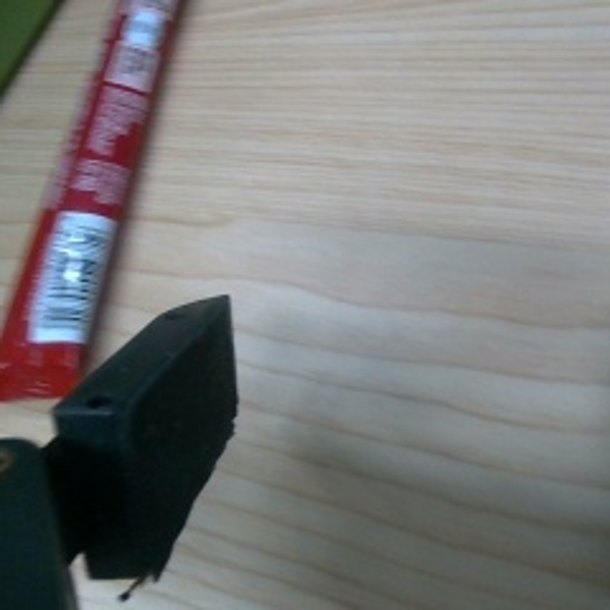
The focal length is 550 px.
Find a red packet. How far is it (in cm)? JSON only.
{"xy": [36, 362], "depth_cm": 12.0}
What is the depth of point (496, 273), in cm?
12.4
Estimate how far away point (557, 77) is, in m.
0.14
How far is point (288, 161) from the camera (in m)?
0.15
